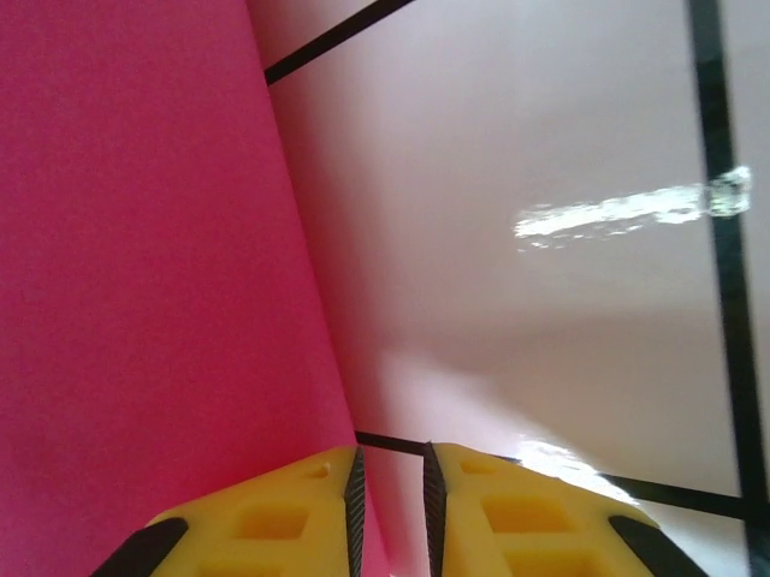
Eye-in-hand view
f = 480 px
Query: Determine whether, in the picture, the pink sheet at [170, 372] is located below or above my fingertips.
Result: Above
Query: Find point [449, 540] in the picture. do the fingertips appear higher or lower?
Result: Higher
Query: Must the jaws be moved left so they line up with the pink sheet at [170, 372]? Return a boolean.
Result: True
